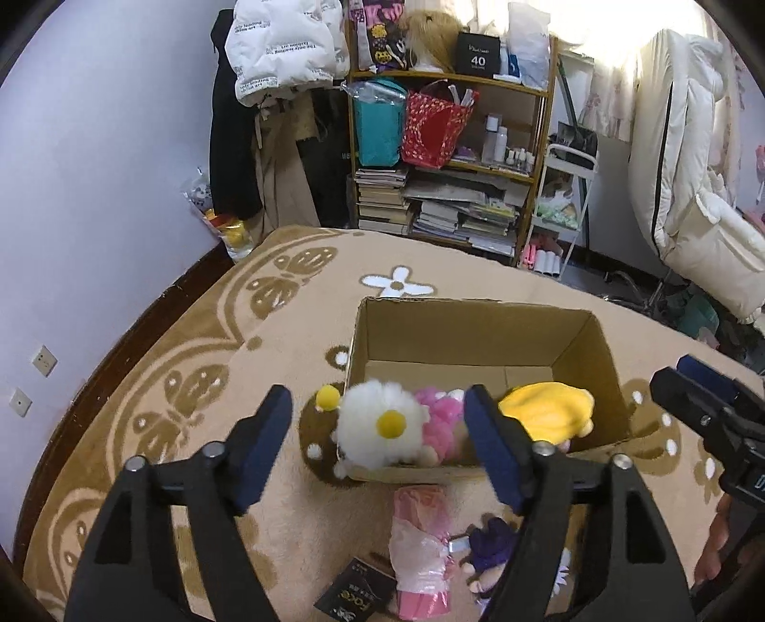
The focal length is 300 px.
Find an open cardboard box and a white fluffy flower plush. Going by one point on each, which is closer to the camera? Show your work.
Open cardboard box: pixel (478, 330), depth ≈ 28.6 cm
White fluffy flower plush: pixel (383, 426), depth ≈ 14.8 cm
Compare the depths: 14.8 < 28.6
Answer: white fluffy flower plush
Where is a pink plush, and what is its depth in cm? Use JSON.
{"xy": [440, 421], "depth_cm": 22.3}
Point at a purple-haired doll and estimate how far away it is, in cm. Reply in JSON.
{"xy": [488, 550], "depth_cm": 18.4}
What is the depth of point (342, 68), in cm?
70.1
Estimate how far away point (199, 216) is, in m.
1.03
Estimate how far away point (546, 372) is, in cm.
32.6
